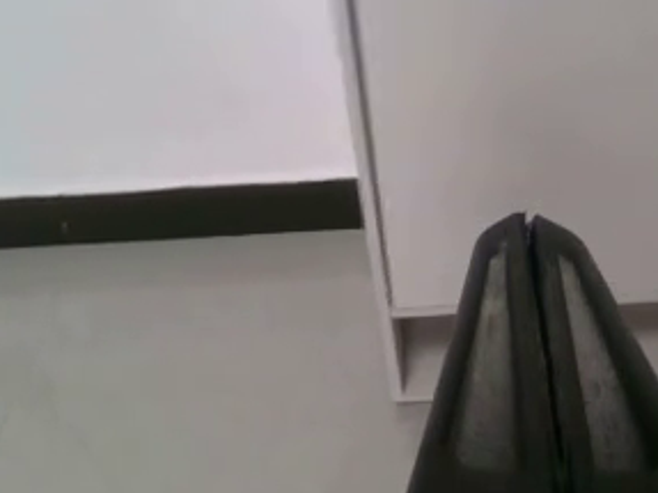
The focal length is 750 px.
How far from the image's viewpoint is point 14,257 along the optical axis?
82.2 cm

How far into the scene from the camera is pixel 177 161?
2.476 ft

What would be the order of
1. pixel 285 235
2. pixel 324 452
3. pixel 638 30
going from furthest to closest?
pixel 285 235
pixel 324 452
pixel 638 30

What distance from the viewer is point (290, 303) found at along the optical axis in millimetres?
735

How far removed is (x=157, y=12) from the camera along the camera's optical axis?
65.9 centimetres

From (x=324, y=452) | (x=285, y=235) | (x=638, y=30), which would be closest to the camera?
(x=638, y=30)

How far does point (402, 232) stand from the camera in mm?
495

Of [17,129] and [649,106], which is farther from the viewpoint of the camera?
[17,129]

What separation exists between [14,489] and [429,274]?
37.8 cm

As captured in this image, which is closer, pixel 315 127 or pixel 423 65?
pixel 423 65

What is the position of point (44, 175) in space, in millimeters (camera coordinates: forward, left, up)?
(773, 264, 66)

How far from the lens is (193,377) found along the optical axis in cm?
69.1

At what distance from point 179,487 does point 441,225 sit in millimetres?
308

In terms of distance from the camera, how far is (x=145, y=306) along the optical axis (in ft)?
2.479

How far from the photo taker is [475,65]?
410 mm

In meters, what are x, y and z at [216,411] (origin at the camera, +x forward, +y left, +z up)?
(0.663, 0.093, -0.141)

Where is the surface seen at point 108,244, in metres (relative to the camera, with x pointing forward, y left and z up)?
(0.818, 0.219, 0.001)

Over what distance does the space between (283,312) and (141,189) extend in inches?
7.36

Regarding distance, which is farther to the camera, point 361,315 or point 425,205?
point 361,315

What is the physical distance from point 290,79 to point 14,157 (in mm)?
272

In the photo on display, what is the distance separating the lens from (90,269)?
798 mm

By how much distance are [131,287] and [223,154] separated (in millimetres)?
159

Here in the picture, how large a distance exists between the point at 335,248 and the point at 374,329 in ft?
0.357
